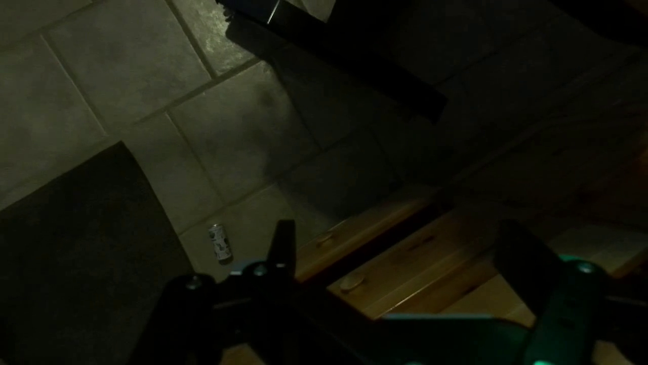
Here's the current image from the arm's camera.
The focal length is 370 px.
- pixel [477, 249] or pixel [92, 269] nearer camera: pixel [477, 249]
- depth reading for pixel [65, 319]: 93.6 cm
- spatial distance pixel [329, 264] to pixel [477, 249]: 31.2 cm
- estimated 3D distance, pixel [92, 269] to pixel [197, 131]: 43.6 cm
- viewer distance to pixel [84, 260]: 93.1 cm
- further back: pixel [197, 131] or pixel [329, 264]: pixel [197, 131]
